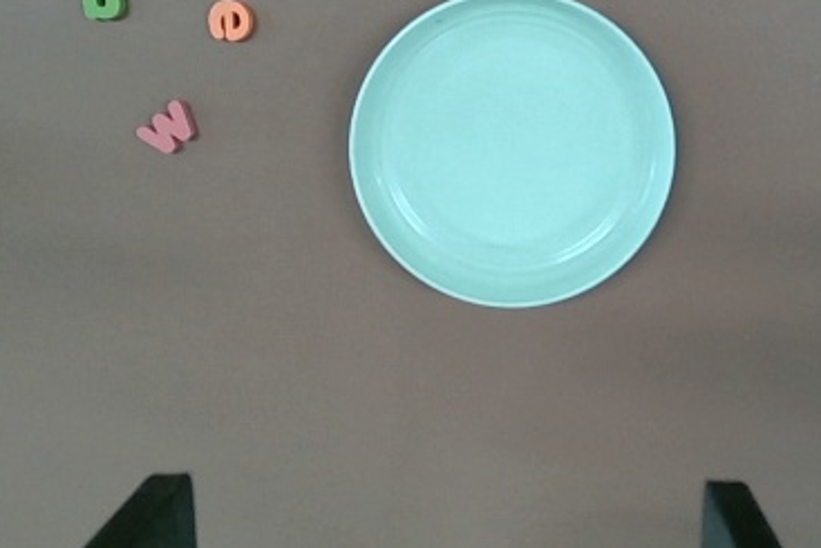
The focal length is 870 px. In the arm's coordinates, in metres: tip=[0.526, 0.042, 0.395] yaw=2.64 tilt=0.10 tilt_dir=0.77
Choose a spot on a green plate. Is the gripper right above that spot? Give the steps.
Green plate: pixel (513, 148)
Going straight down, the gripper lands at: (508, 147)
Offset right in the image ≈ 0.003 m
Offset up in the image ≈ -0.001 m
Image right, in the arm's axes = (cos(yaw), sin(yaw)) = (cos(2.64), sin(2.64)) = (-0.877, 0.481)
Image up, in the arm's axes = (-sin(yaw), cos(yaw)) = (-0.481, -0.877)
Move = offset right * image right + offset up * image up = 0.003 * (-0.877, 0.481) + (-0.001) * (-0.481, -0.877) = (-0.002, 0.002) m
Target = tip + move = (0.526, 0.042) + (-0.002, 0.002) = (0.524, 0.044) m
Length of the move = sqrt((-0.002)^2 + 0.002^2) = 0.003 m
Lined up (within 0.02 m)? 0.003 < 0.02, so yes
